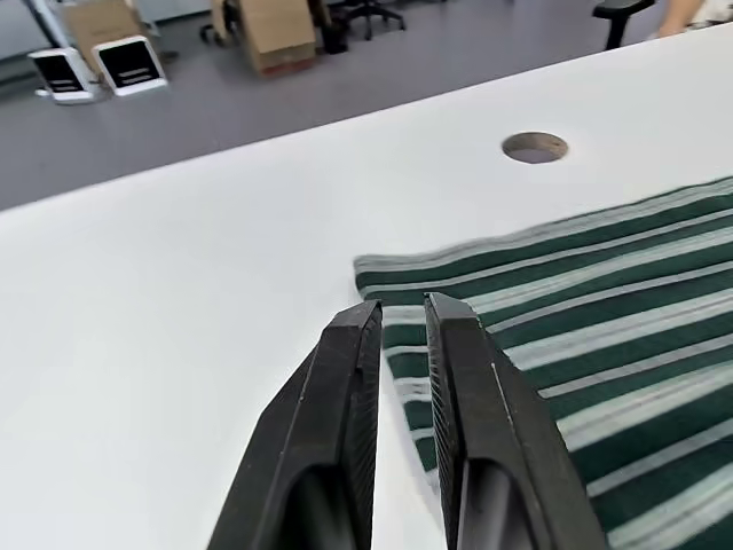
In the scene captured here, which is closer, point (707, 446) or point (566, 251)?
point (707, 446)

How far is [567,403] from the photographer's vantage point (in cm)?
18.0

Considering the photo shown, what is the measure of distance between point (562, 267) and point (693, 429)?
11.6cm

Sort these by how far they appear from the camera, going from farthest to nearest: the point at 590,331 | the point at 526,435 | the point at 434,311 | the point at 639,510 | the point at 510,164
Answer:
the point at 510,164, the point at 590,331, the point at 639,510, the point at 434,311, the point at 526,435

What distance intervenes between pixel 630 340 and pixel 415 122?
0.982 ft

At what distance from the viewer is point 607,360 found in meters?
0.194

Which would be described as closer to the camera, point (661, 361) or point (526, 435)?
point (526, 435)

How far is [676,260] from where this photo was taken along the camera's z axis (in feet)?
0.780

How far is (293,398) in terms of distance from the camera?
61 mm

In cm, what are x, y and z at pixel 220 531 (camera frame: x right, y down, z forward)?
(-2.3, 3.4, 4.9)

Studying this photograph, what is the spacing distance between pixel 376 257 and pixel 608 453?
7.15 inches

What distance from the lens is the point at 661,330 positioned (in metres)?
0.204

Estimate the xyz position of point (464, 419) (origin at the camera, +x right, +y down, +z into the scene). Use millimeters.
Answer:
(14, 20, 57)

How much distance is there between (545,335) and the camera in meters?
0.208

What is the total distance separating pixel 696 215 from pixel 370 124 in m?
0.307

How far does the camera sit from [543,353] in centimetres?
20.0

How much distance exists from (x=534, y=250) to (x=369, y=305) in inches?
8.20

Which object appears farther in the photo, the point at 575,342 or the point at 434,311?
the point at 575,342

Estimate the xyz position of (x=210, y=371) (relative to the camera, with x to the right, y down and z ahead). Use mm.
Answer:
(-105, 48, 215)

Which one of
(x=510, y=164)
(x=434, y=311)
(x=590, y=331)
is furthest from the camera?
(x=510, y=164)

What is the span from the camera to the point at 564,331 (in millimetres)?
209

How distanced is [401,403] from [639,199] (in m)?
0.257

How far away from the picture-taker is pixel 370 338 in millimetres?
78
